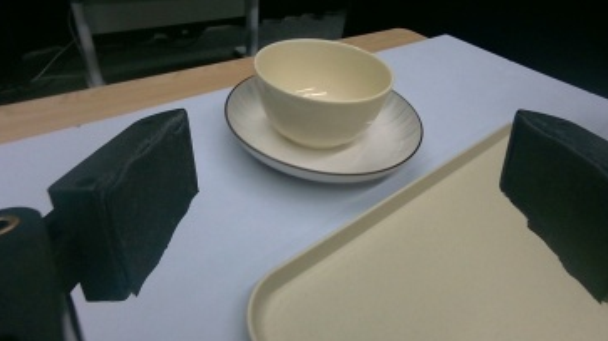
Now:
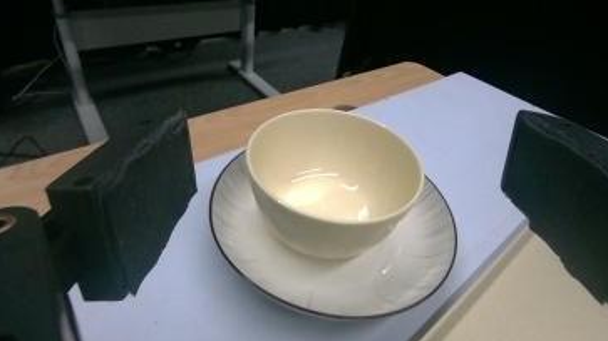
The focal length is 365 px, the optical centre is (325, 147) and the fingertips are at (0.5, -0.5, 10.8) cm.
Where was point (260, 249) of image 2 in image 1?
[268, 145]
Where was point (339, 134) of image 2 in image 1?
[329, 59]
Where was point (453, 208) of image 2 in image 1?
[422, 118]
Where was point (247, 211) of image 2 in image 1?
[256, 120]
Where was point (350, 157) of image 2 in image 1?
[339, 78]
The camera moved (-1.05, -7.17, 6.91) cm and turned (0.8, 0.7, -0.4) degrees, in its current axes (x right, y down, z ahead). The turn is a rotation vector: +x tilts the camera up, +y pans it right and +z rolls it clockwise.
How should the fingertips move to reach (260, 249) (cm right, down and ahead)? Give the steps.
Same point in image 1: (268, 145)
Lens distortion: small
Corrected for the turn = (268, 145) rotated by (-0.8, -0.7, 0.4) degrees = (263, 150)
Disparity in y = 150 - 249 = -99 px
Pixels from centre = 150 - 147 = 3 px
Depth = (focal length * move down - pixels from centre * move ahead) / disparity = (365 * (-7.17) - 3 * 6.91) / (-99) = (-2617.05 - 20.73) / (-99) = -2637.78 / (-99) = 26.6 cm
Right of the camera = (x - centre x) * depth / focal length = (260 - 325) * 26.6 / 365 = -4.7 cm
Down from the camera = (y - centre y) * depth / focal length = (249 - 147) * 26.6 / 365 = 7.4 cm
From the fingertips = (right, down, depth) - fingertips = (-4.7, 7.4, 26.6) - (0.5, -0.5, 10.8) = (-5.2, 7.9, 15.8) cm
Between the fingers? no
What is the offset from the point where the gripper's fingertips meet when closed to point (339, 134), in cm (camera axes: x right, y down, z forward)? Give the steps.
Same point in image 1: (329, 59)
Lens distortion: small
Corrected for the turn = (329, 59) rotated by (-0.8, -0.7, 0.4) degrees = (325, 64)
Disparity in y = 64 - 134 = -70 px
Pixels from centre = 64 - 147 = -83 px
Depth = (focal length * move down - pixels from centre * move ahead) / disparity = (365 * (-7.17) - (-83) * 6.91) / (-70) = (-2617.05 - (-573.53)) / (-70) = -2043.52 / (-70) = 29.2 cm
Right of the camera = (x - centre x) * depth / focal length = (339 - 325) * 29.2 / 365 = 1.1 cm
Down from the camera = (y - centre y) * depth / focal length = (134 - 147) * 29.2 / 365 = -1.0 cm
From the fingertips = (right, down, depth) - fingertips = (1.1, -1.0, 29.2) - (0.5, -0.5, 10.8) = (0.6, -0.5, 18.4) cm
Between the fingers? no
